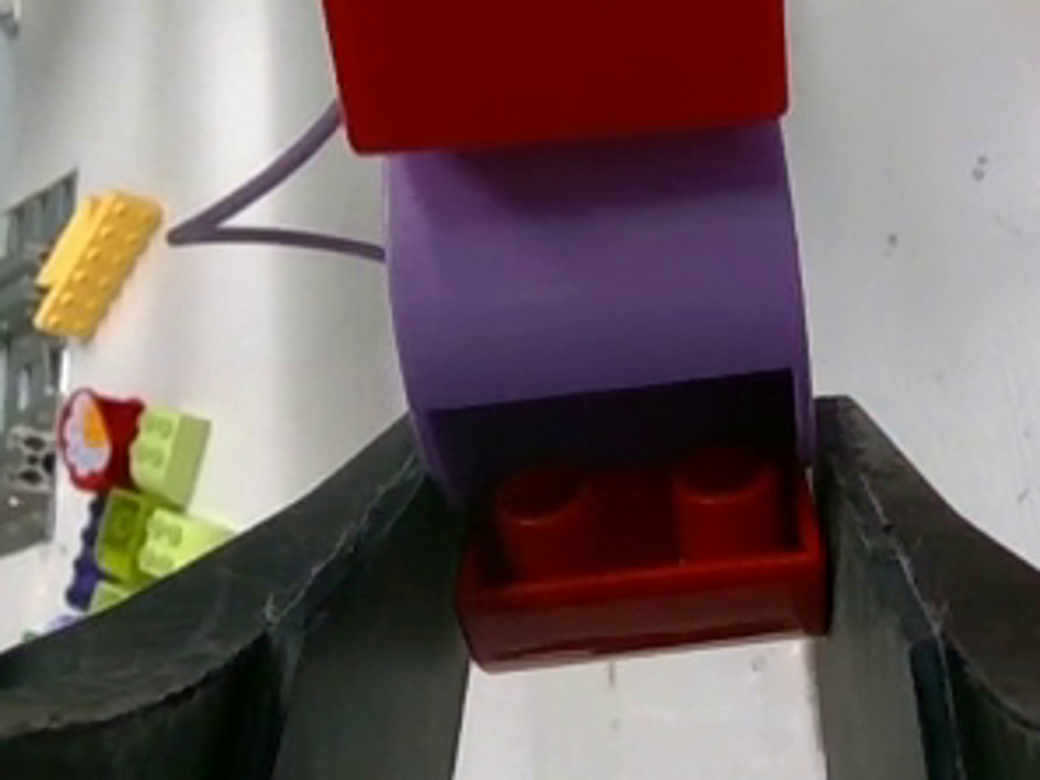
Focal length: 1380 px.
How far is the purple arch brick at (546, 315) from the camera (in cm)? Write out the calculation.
Physical span ≈ 3.1 cm
Endpoints: (397, 330), (798, 292)
Apparent span = sqrt((798 - 397)^2 + (330 - 292)^2) = 403 px
Depth = focal length * physical span / apparent span = 1380 * 3.1 / 403 = 10.6 cm
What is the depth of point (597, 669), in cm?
52.4
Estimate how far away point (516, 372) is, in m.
0.11
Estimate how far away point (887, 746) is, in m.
0.08
